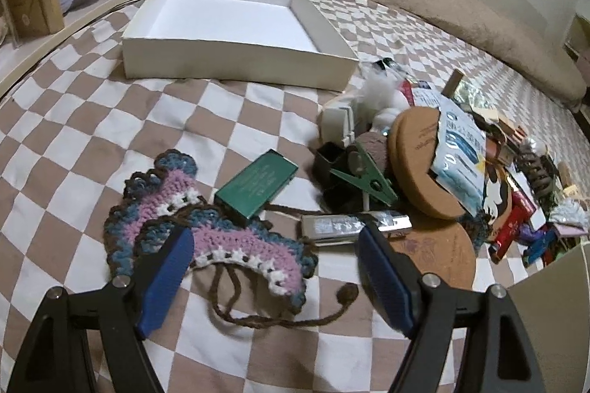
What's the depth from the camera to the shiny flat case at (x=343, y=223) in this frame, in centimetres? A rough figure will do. ~17 centimetres.
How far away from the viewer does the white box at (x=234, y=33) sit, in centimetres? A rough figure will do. ~35 centimetres.
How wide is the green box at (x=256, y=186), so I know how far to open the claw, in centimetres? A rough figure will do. ~3 centimetres.
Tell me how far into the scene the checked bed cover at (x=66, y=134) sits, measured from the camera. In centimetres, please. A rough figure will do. ~17 centimetres.
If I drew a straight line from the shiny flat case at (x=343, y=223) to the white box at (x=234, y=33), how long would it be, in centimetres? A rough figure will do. ~32 centimetres.
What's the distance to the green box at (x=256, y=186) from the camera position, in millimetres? ~177 millimetres.
